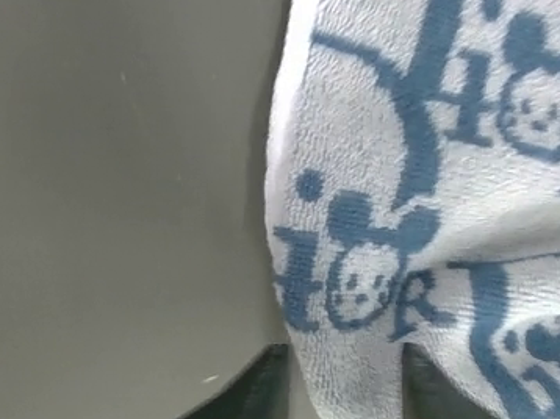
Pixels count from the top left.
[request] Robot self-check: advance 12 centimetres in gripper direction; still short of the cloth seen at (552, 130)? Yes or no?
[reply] no
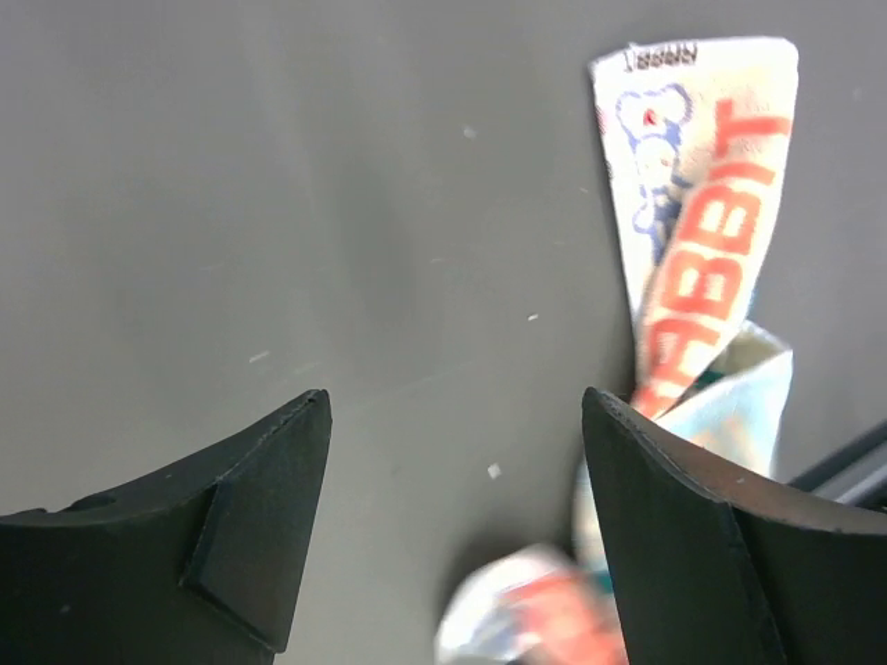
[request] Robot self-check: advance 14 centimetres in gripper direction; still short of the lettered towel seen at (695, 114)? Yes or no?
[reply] yes
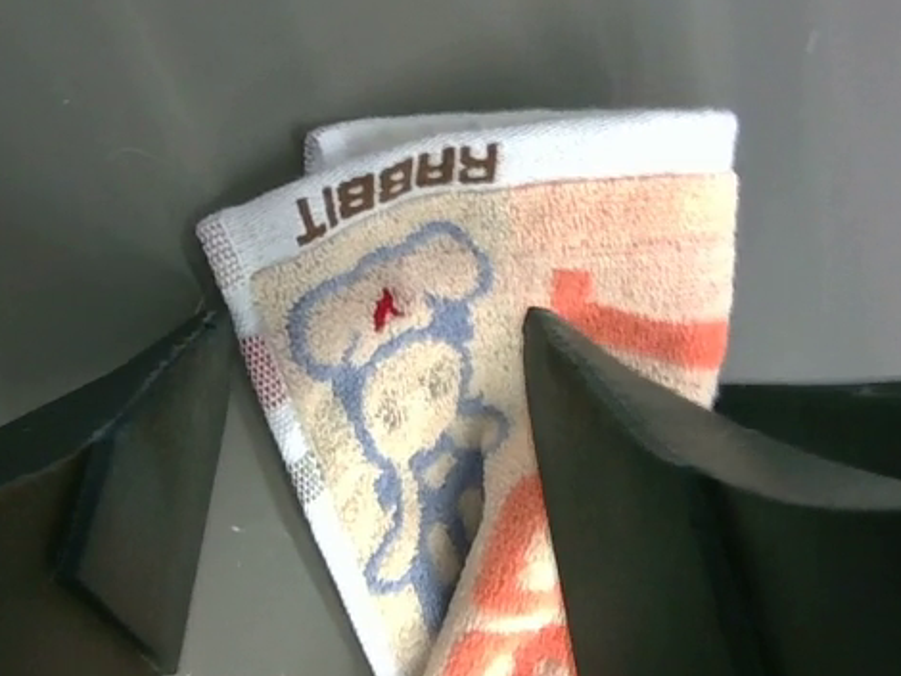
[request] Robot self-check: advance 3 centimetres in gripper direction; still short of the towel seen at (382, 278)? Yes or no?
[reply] no
